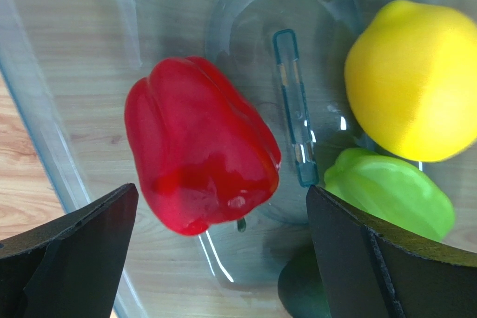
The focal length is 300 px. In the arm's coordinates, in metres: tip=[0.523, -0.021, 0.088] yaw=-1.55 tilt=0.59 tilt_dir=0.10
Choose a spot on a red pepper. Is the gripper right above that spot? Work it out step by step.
Red pepper: at (201, 144)
Spot straight below the gripper: (222, 191)
Offset right in the image ≈ -0.008 m
Offset up in the image ≈ 0.027 m
Image right, in the arm's axes = (cos(yaw), sin(yaw)) = (cos(-1.55), sin(-1.55)) = (0.021, -1.000)
Image up, in the arm's axes = (-sin(yaw), cos(yaw)) = (1.000, 0.021)
Move = offset right * image right + offset up * image up = -0.008 * (0.021, -1.000) + 0.027 * (1.000, 0.021) = (0.027, 0.009) m
Target = tip + move = (0.523, -0.021) + (0.027, 0.009) = (0.550, -0.012) m
Length of the move = sqrt(0.027^2 + 0.009^2) = 0.028 m
Lined up (within 0.02 m)? 0.028 >= 0.02, so no
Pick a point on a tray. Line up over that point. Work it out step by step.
Tray: at (40, 109)
Spot straight below the gripper: (222, 191)
Offset right in the image ≈ -0.134 m
Offset up in the image ≈ 0.029 m
Image right, in the arm's axes = (cos(yaw), sin(yaw)) = (cos(-1.55), sin(-1.55)) = (0.021, -1.000)
Image up, in the arm's axes = (-sin(yaw), cos(yaw)) = (1.000, 0.021)
Move = offset right * image right + offset up * image up = -0.134 * (0.021, -1.000) + 0.029 * (1.000, 0.021) = (0.026, 0.135) m
Target = tip + move = (0.523, -0.021) + (0.026, 0.135) = (0.549, 0.114) m
Length of the move = sqrt(0.026^2 + 0.135^2) = 0.137 m
Lined up already (within 0.02 m)? 0.137 >= 0.02, so no
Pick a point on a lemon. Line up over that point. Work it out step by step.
Lemon: at (421, 77)
Spot straight below the gripper: (222, 191)
Offset right in the image ≈ 0.094 m
Offset up in the image ≈ 0.056 m
Image right, in the arm's axes = (cos(yaw), sin(yaw)) = (cos(-1.55), sin(-1.55)) = (0.021, -1.000)
Image up, in the arm's axes = (-sin(yaw), cos(yaw)) = (1.000, 0.021)
Move = offset right * image right + offset up * image up = 0.094 * (0.021, -1.000) + 0.056 * (1.000, 0.021) = (0.058, -0.093) m
Target = tip + move = (0.523, -0.021) + (0.058, -0.093) = (0.581, -0.114) m
Length of the move = sqrt(0.058^2 + (-0.093)^2) = 0.110 m
Lined up already (within 0.02 m)? 0.110 >= 0.02, so no
